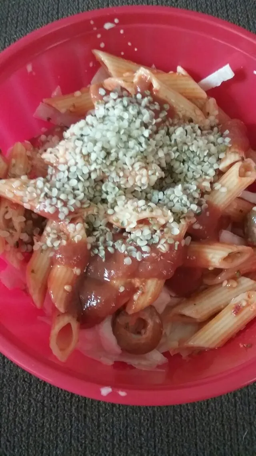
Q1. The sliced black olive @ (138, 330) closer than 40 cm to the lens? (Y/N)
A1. Y

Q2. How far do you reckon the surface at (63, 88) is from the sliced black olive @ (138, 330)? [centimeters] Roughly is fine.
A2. roughly 11 cm

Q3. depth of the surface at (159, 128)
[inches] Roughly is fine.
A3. 10 in, roughly.

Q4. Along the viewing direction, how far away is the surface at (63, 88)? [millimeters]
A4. Its depth is about 275 mm.

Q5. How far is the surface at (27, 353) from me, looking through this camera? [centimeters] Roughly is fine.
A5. Around 22 cm.

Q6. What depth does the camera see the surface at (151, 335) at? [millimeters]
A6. 235 mm, roughly.

